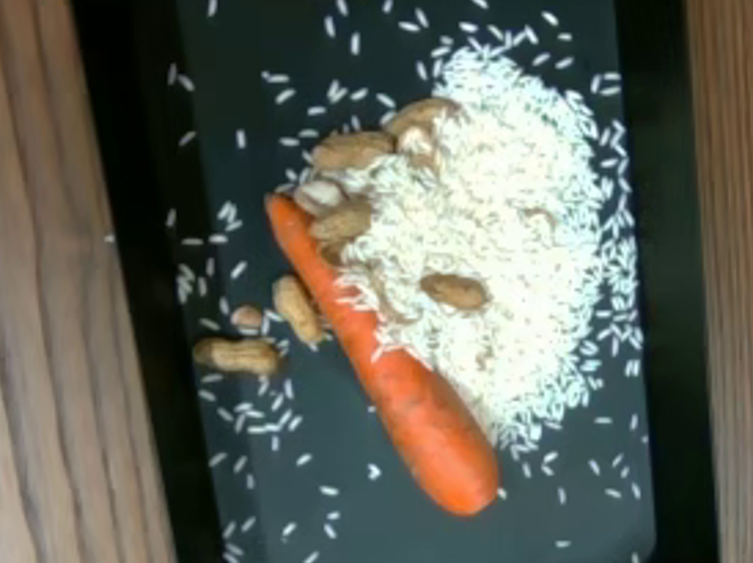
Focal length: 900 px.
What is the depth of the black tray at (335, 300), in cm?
32.4
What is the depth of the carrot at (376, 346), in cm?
30.9
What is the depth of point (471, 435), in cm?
31.6
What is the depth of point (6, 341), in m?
0.30
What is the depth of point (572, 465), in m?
0.34
